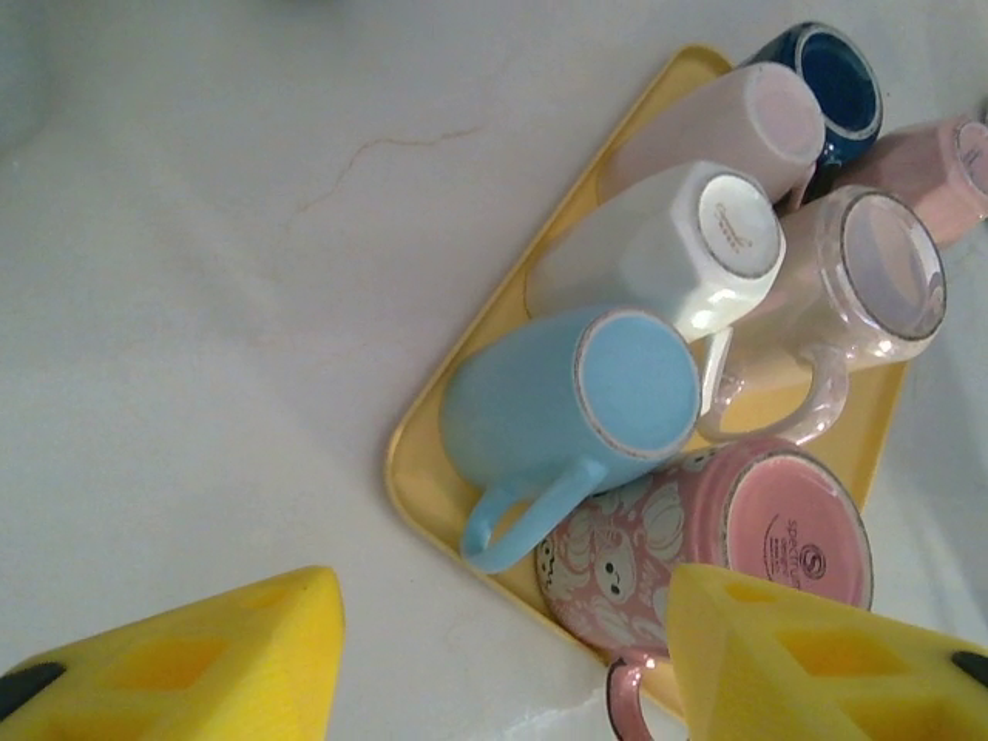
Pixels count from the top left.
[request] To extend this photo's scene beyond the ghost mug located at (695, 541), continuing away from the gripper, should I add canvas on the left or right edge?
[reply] right
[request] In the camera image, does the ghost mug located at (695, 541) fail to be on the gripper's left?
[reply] yes
